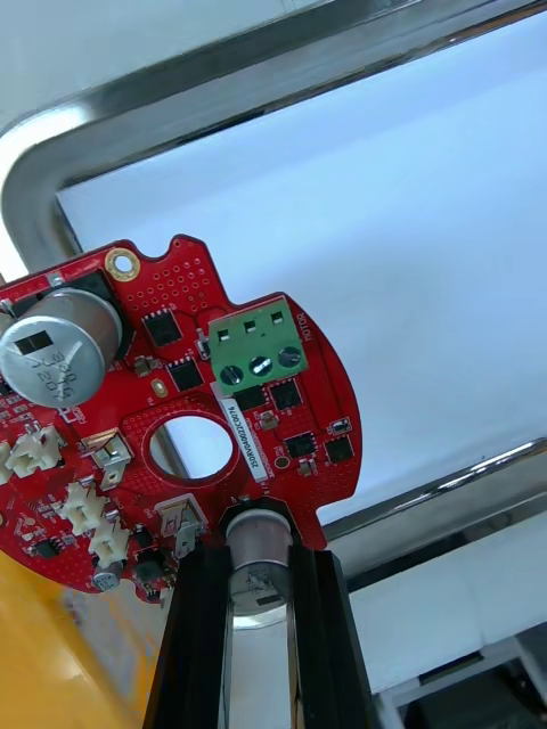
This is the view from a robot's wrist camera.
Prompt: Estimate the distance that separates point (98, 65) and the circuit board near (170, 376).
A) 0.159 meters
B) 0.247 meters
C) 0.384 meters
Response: A

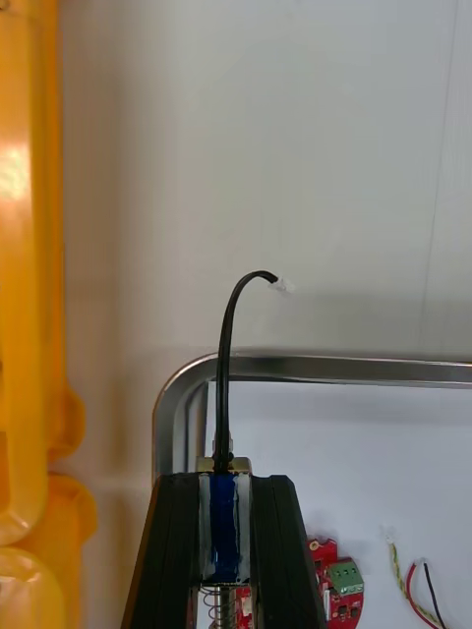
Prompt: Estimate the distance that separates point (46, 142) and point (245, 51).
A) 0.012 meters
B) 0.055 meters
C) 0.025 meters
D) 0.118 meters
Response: D

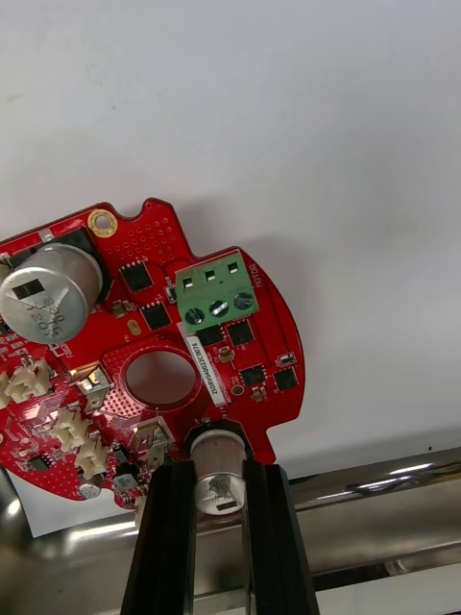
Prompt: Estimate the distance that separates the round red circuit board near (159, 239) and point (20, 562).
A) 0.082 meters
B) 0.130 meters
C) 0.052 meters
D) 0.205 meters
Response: B

